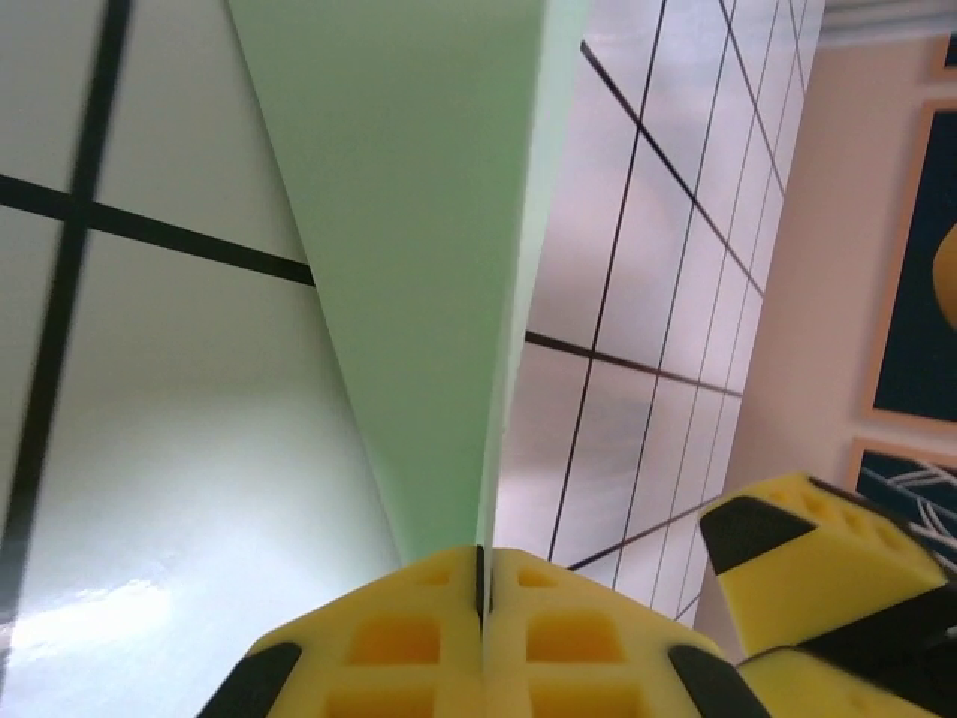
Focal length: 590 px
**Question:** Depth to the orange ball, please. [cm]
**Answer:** 57.4 cm

